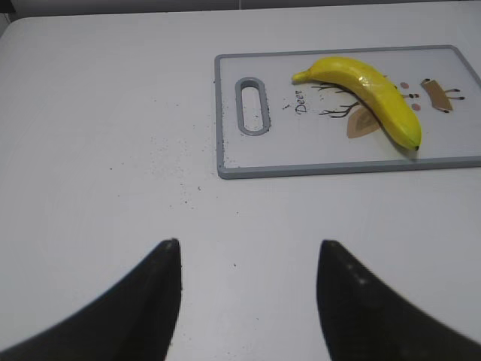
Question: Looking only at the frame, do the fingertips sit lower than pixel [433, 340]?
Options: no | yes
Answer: no

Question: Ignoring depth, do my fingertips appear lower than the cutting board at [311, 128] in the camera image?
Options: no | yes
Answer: yes

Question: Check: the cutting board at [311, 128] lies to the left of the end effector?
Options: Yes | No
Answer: No

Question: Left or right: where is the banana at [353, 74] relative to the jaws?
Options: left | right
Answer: right

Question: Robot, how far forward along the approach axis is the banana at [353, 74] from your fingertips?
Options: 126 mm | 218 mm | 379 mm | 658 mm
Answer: 379 mm

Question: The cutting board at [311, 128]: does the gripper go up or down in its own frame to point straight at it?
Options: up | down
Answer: down

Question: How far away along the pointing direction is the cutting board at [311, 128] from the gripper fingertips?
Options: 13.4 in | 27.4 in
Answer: 13.4 in

